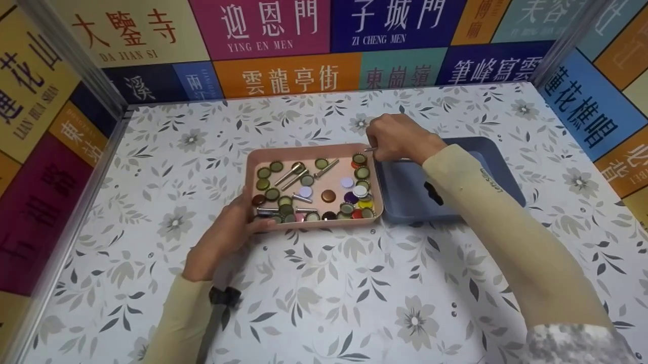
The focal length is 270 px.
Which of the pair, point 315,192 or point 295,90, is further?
point 295,90

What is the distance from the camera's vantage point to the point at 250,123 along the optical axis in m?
0.684

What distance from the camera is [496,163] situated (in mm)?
562

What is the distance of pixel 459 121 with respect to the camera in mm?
669

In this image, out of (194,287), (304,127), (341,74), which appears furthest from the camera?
(341,74)

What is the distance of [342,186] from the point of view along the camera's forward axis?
0.568 metres

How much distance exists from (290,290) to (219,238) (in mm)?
154

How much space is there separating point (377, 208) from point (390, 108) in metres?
0.305

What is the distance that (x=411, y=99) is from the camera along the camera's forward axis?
0.717m

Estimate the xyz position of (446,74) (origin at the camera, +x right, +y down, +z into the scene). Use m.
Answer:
(0.366, -0.317, 0.760)

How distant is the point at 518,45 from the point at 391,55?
0.335 m

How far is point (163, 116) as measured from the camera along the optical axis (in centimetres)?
70.9

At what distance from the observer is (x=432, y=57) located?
0.715m

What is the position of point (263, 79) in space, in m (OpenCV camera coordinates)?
(-0.148, -0.293, 0.733)

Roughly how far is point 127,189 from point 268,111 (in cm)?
37.2

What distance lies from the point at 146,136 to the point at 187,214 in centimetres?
27.5

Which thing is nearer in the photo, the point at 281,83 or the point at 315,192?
the point at 315,192

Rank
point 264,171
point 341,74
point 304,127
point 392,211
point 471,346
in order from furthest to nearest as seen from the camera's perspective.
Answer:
point 341,74
point 304,127
point 264,171
point 392,211
point 471,346

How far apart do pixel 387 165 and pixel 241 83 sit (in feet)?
1.524

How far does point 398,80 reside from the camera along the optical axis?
0.764 metres

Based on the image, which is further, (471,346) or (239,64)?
(239,64)

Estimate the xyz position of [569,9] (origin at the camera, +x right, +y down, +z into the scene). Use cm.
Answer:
(59.2, -41.6, 62.6)

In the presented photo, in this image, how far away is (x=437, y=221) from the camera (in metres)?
0.524
